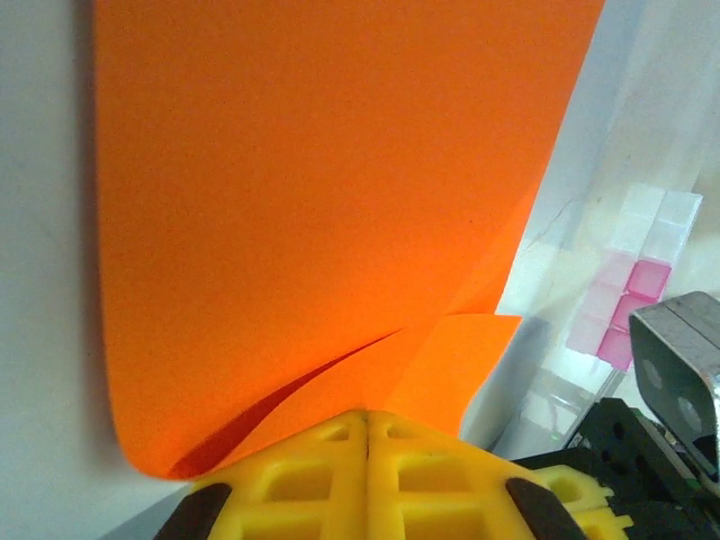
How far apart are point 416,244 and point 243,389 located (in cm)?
4.1

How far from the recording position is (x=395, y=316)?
8.9cm

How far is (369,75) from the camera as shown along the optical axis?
6.1 cm

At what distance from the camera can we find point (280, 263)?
6.2cm

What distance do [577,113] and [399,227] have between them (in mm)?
89

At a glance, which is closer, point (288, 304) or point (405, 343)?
point (288, 304)

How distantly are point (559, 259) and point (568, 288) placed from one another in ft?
0.114

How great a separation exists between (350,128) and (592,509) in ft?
0.492

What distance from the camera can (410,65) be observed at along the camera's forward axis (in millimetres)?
66

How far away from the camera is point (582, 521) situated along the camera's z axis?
141mm

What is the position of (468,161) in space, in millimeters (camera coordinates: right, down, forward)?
(22, -22, 89)

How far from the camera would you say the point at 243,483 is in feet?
0.210

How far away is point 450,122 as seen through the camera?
0.260 ft

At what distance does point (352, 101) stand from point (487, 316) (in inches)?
3.13

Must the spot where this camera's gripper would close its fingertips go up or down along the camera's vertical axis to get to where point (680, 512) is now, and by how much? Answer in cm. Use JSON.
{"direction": "down", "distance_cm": 4.2}

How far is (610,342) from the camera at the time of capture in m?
0.343

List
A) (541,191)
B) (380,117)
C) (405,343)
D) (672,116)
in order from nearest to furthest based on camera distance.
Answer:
1. (380,117)
2. (405,343)
3. (541,191)
4. (672,116)

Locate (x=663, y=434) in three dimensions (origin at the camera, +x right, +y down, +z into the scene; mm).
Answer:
(121, 66, 174)

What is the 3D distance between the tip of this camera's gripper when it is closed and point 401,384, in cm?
1.4

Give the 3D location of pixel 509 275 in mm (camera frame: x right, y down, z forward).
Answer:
(46, 2, 136)

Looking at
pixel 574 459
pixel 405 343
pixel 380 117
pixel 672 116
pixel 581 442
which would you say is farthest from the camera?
pixel 672 116

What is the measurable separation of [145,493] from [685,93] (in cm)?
33.2

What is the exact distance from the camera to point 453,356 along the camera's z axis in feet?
0.376

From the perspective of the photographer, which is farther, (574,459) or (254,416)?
(574,459)

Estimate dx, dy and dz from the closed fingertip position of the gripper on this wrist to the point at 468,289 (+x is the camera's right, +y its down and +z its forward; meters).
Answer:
(0.025, -0.030, 0.015)

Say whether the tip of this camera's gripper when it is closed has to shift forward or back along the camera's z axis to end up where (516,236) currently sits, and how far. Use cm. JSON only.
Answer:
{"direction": "forward", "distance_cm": 2.7}

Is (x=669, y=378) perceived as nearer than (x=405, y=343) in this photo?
No
